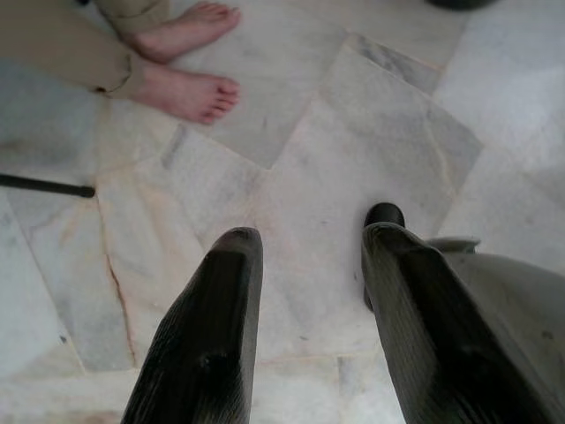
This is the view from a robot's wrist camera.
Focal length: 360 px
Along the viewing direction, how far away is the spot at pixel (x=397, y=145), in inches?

Somewhere near 26.3 in.

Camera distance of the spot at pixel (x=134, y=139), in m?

0.727 m.

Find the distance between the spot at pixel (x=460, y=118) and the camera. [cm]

It's 66.6 cm away.

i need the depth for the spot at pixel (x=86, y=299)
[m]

I'd estimate 0.705 m.

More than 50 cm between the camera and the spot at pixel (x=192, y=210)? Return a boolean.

true

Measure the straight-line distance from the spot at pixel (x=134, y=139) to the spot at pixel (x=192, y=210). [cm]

About 19.6 cm, straight-line.

